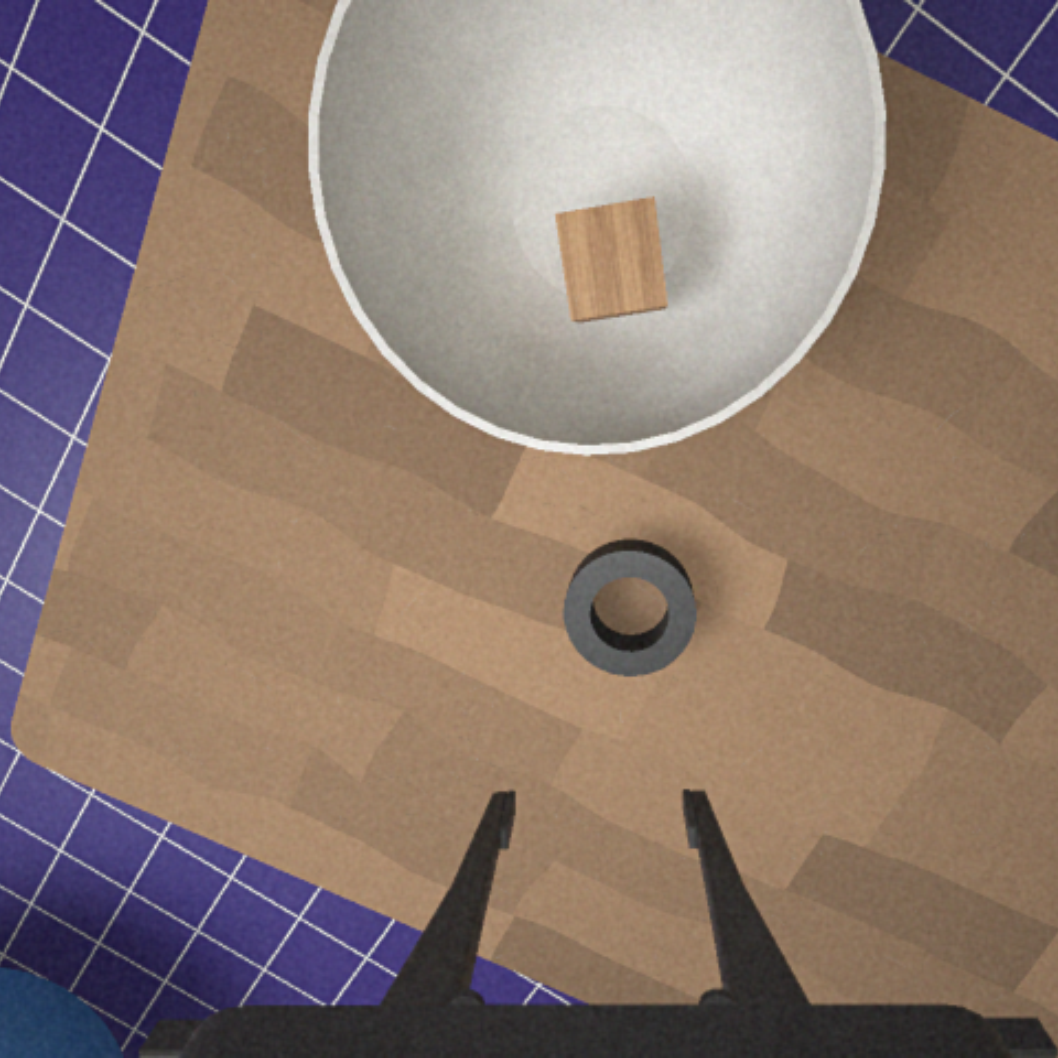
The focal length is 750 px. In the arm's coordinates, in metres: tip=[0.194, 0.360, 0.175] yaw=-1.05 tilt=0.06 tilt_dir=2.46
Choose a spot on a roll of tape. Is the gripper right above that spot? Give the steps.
Roll of tape: pixel (620, 644)
Where the gripper would land: (622, 585)
Error right in the picture ~ -0.001 m
Error up in the picture ~ -0.021 m
Picture right, in the arm's axes = (cos(yaw), sin(yaw)) = (cos(-1.05), sin(-1.05)) = (0.498, -0.867)
Picture up, in the arm's axes = (-sin(yaw), cos(yaw)) = (0.867, 0.498)
Move = error right * picture right + error up * picture up = -0.001 * (0.498, -0.867) + (-0.021) * (0.867, 0.498) = (-0.019, -0.010) m
New position = tip + move = (0.194, 0.360) + (-0.019, -0.010) = (0.175, 0.350) m
Length of the move = sqrt((-0.019)**2 + (-0.010)**2) = 0.021 m
Lined up (within 0.02 m)? 0.021 >= 0.02, so no
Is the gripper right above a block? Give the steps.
Block: pixel (611, 261)
Where the gripper would land: (622, 585)
Error right in the picture ~ -0.001 m
Error up in the picture ~ 0.127 m
Picture right, in the arm's axes = (cos(yaw), sin(yaw)) = (cos(-1.05), sin(-1.05)) = (0.498, -0.867)
Picture up, in the arm's axes = (-sin(yaw), cos(yaw)) = (0.867, 0.498)
Move = error right * picture right + error up * picture up = -0.001 * (0.498, -0.867) + 0.127 * (0.867, 0.498) = (0.110, 0.064) m
New position = tip + move = (0.194, 0.360) + (0.110, 0.064) = (0.304, 0.424) m
Length of the move = sqrt(0.110**2 + 0.064**2) = 0.127 m
Lined up (within 0.02 m)? 0.127 >= 0.02, so no
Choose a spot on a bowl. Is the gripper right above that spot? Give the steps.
Bowl: pixel (580, 124)
Where the gripper would land: (622, 585)
Error right in the picture ~ -0.013 m
Error up in the picture ~ 0.178 m
Picture right, in the arm's axes = (cos(yaw), sin(yaw)) = (cos(-1.05), sin(-1.05)) = (0.498, -0.867)
Picture up, in the arm's axes = (-sin(yaw), cos(yaw)) = (0.867, 0.498)
Move = error right * picture right + error up * picture up = -0.013 * (0.498, -0.867) + 0.178 * (0.867, 0.498) = (0.148, 0.100) m
New position = tip + move = (0.194, 0.360) + (0.148, 0.100) = (0.342, 0.460) m
Length of the move = sqrt(0.148**2 + 0.100**2) = 0.179 m
Lined up (within 0.02 m)? 0.179 >= 0.02, so no
